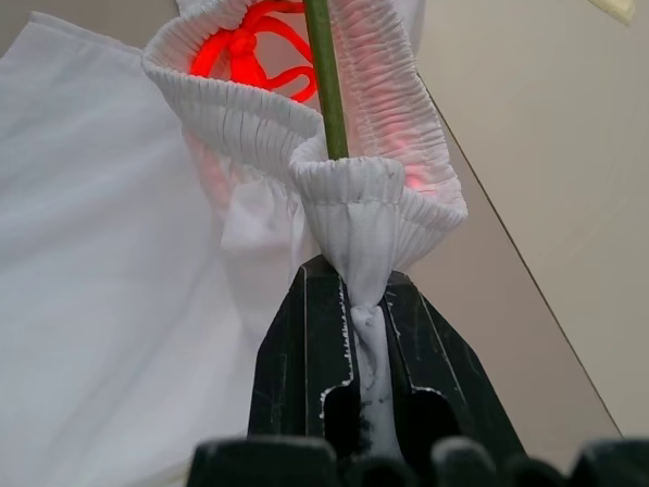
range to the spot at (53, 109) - 0.246m
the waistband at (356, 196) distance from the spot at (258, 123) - 0.052m
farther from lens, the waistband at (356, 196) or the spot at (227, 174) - the spot at (227, 174)
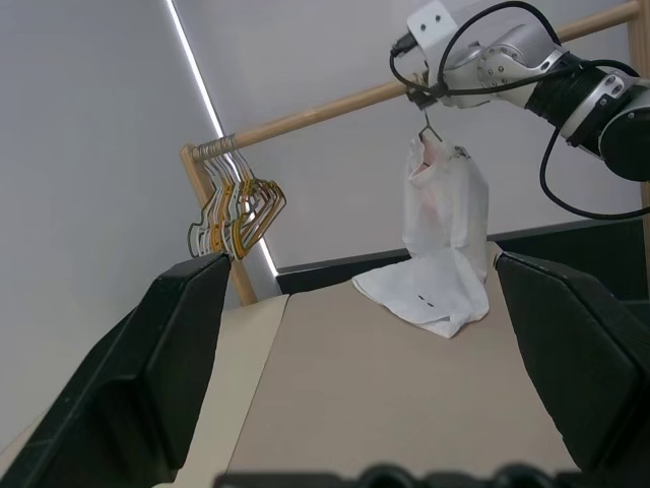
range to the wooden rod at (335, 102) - 0.682m
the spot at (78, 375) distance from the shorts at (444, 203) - 0.579m
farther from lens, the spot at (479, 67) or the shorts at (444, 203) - the shorts at (444, 203)
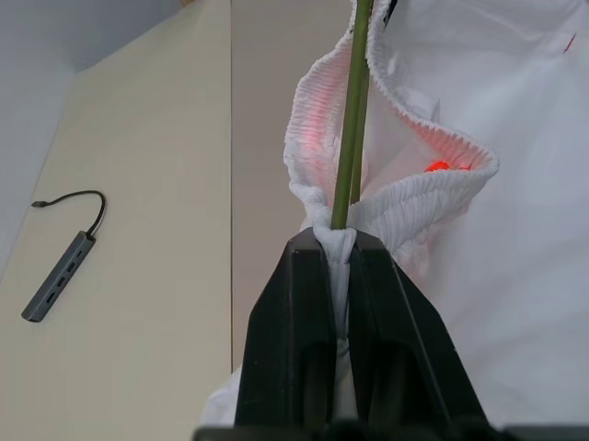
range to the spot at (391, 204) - 0.100m
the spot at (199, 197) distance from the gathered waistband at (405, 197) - 0.322m
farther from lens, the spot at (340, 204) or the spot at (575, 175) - the spot at (575, 175)
